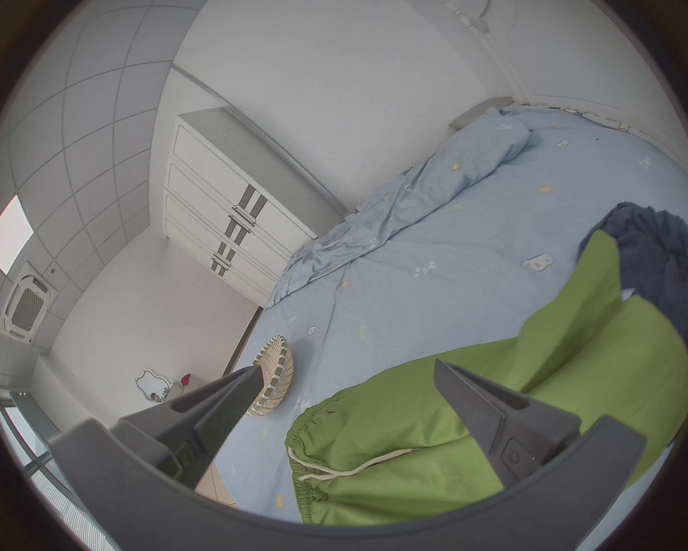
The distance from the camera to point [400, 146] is 4 feet.
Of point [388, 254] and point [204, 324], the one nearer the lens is point [388, 254].
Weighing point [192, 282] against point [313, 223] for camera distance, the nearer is point [313, 223].
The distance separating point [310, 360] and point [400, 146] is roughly 5 feet.
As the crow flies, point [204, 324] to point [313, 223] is 7 feet.
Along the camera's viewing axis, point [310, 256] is 3 feet out.
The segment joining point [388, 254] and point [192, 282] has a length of 9 feet.
